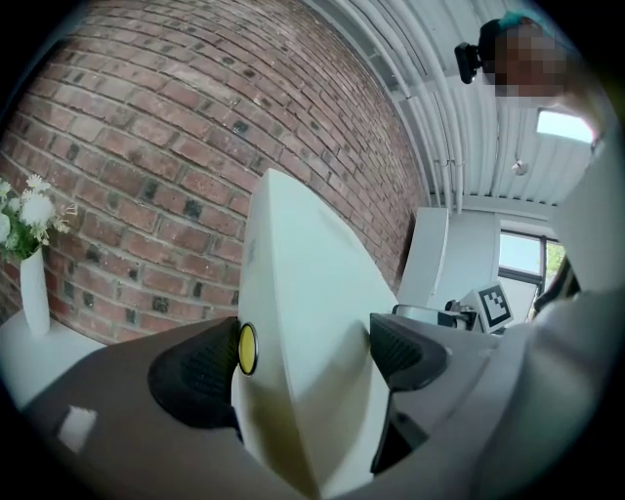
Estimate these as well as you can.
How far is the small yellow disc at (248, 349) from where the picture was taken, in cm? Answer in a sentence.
The camera is 6.9 centimetres from the small yellow disc at (248, 349).
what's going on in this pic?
A wide-angle gripper camera view shows a pale object between two dark jaws, in a room with a brick wall, a vase of white flowers and a person at the upper right.
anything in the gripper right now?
Yes, a smooth off-white object with a yellow circle on its side is between the jaws.
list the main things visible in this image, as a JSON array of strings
["brick wall", "white vase with white flowers", "pale object with a yellow circle", "gripper jaws", "person with blurred face", "black-and-white square marker", "window", "white corrugated ceiling", "ceiling pipes"]
